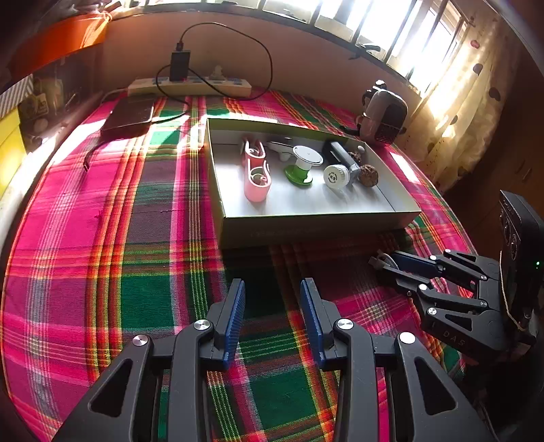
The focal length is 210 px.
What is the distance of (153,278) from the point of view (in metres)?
0.123

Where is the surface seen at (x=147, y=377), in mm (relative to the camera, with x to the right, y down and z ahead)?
(-43, 50, 49)

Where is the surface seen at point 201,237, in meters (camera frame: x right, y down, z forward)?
(-0.054, 0.005, 0.154)

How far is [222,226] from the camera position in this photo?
0.419ft

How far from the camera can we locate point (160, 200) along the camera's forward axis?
16.2 centimetres

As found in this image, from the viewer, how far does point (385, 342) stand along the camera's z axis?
0.223 feet

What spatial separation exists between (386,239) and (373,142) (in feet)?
0.920

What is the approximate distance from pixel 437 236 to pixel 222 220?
333 millimetres

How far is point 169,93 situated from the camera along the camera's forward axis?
302 millimetres

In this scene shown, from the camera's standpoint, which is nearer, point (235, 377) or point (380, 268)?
point (235, 377)

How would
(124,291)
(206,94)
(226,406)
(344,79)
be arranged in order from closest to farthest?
1. (226,406)
2. (124,291)
3. (206,94)
4. (344,79)

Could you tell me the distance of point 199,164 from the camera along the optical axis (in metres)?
0.201

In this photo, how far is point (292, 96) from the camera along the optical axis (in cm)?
47.3

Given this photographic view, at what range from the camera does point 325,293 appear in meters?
0.154

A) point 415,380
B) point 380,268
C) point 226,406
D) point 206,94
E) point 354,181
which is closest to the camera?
point 415,380

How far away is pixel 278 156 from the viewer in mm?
245

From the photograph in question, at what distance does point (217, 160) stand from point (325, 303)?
180 millimetres

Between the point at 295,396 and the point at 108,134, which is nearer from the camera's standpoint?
the point at 295,396

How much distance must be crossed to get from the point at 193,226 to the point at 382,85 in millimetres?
479

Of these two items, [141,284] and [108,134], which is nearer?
[141,284]

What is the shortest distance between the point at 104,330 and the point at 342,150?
1.009 ft

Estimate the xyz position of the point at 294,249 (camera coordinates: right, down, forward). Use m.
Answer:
(0.018, 0.015, 0.170)

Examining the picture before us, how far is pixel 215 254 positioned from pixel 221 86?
0.357m
